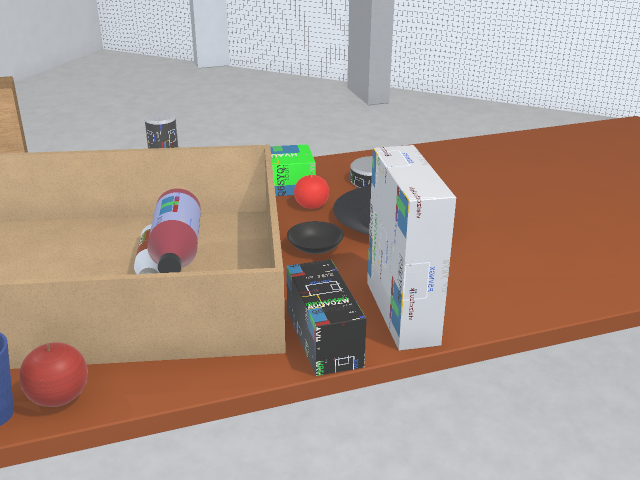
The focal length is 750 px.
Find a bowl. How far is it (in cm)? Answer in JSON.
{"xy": [315, 236], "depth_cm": 119.6}
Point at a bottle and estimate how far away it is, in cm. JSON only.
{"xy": [174, 230], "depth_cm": 100.3}
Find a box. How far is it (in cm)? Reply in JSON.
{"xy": [326, 317], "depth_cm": 88.1}
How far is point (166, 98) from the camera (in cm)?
382.0
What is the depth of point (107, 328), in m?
0.90
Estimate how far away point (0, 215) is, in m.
1.24
